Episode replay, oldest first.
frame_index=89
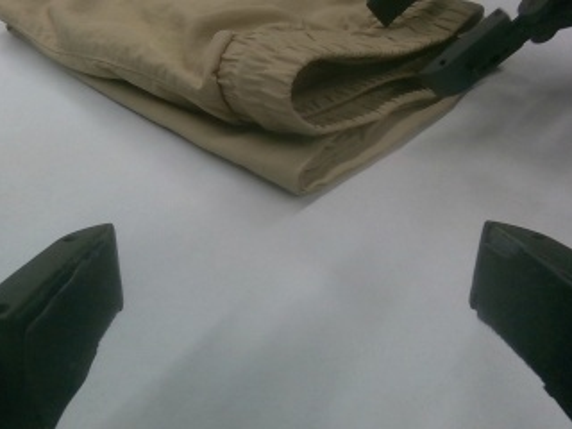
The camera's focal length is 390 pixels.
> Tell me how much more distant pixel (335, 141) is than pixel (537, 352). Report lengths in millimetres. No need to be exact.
Approximately 103 mm
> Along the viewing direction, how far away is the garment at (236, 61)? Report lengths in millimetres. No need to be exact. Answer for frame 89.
Approximately 165 mm
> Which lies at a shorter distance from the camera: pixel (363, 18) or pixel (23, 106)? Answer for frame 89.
Pixel (23, 106)
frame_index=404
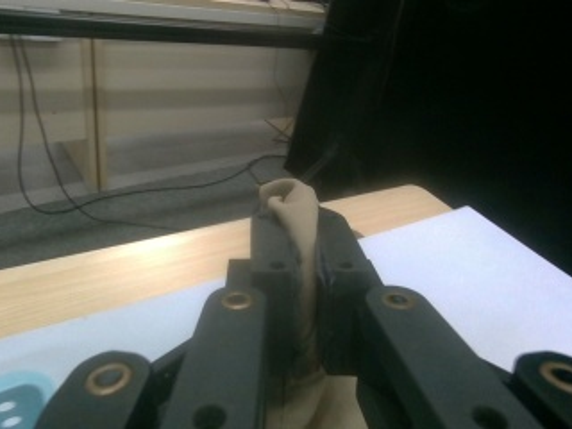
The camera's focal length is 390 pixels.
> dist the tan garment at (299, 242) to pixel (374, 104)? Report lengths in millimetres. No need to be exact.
Approximately 1473 mm
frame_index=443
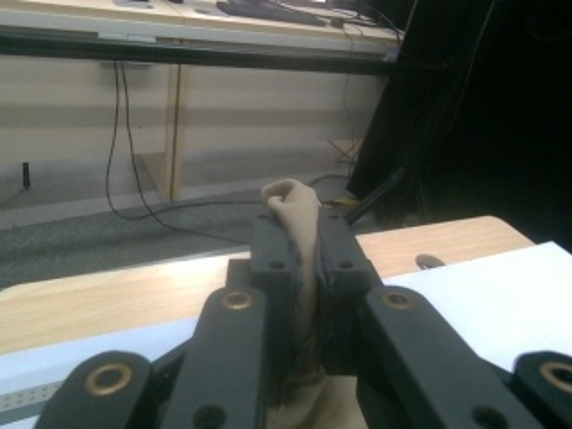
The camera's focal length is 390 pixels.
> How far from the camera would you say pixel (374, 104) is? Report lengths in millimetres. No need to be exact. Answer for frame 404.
Approximately 1470 mm
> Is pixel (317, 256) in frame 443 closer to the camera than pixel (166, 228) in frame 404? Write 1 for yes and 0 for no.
1
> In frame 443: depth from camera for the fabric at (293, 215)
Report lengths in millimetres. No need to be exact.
Approximately 101 mm
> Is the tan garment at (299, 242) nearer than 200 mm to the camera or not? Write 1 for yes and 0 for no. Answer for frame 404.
1
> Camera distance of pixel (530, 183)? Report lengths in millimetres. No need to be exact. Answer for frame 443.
Approximately 1307 mm
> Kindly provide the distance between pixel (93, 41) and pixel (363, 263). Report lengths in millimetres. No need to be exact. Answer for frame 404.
Approximately 1344 mm
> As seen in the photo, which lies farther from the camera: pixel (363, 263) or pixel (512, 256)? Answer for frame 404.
Pixel (512, 256)
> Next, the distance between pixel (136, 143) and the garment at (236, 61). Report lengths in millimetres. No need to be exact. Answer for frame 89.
Approximately 71 mm
